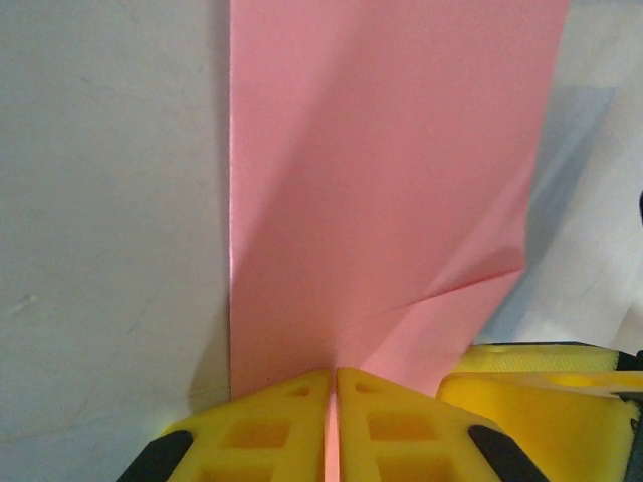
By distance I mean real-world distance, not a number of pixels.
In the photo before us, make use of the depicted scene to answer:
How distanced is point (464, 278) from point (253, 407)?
7.6 cm

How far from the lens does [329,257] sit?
7.5cm

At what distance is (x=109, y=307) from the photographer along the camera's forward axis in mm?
52

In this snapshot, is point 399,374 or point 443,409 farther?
point 399,374

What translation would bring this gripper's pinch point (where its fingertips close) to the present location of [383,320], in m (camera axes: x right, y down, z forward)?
(0.013, -0.015, 0.002)

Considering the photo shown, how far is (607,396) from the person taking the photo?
0.245ft

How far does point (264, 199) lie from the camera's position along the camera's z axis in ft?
0.200

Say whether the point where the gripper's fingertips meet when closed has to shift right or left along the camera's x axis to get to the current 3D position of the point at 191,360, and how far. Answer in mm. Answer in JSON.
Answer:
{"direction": "left", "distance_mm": 23}

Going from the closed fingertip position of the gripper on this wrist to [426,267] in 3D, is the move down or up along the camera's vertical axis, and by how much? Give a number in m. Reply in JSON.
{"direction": "up", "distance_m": 0.028}

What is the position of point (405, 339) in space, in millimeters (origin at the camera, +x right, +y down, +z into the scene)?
(22, 27, 106)

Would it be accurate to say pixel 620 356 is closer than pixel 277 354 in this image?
No

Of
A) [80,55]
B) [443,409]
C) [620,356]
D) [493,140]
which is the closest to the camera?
[80,55]

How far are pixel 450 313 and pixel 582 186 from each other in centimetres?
10.3

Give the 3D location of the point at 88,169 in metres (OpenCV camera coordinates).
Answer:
(-0.027, -0.008, 0.045)

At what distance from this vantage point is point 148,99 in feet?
0.153

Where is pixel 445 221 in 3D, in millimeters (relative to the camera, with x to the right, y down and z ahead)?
(30, -5, 96)

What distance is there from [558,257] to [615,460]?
0.439 ft

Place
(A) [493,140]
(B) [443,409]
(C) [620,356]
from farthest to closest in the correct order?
(C) [620,356], (A) [493,140], (B) [443,409]

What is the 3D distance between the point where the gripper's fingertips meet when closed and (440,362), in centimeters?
5.0

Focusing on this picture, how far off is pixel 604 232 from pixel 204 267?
0.259 metres

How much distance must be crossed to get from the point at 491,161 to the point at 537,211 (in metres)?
0.060

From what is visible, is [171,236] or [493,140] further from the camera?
[493,140]

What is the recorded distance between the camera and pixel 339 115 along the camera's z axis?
0.209 ft

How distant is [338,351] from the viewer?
8.9cm

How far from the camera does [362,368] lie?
0.099 meters

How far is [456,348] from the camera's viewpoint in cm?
13.3

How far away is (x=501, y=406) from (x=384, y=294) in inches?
1.42
